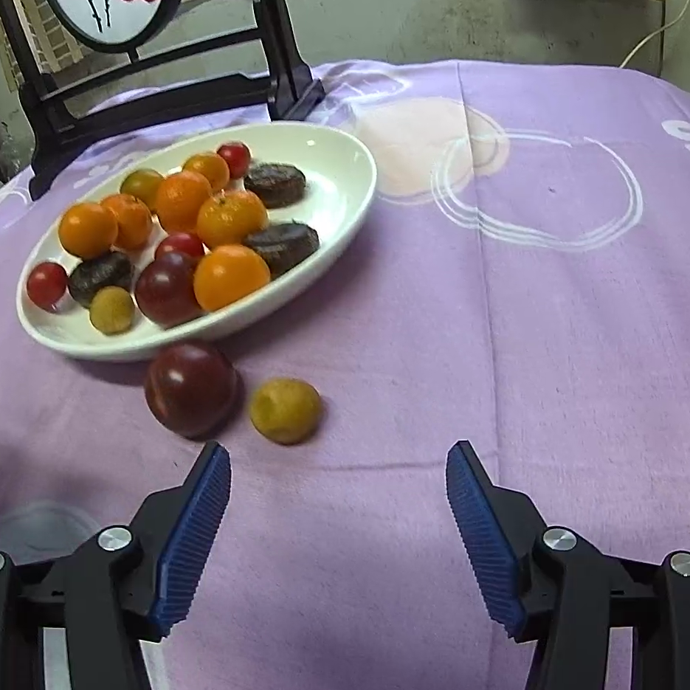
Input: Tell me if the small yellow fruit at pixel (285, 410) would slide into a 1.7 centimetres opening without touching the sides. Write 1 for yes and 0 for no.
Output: 0
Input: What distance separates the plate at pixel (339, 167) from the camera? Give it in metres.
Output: It's 0.305 metres away.
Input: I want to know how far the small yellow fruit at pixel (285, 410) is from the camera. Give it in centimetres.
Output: 17.7 centimetres or so.
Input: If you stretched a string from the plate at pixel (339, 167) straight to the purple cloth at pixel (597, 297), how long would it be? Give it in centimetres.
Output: Roughly 19.3 centimetres.
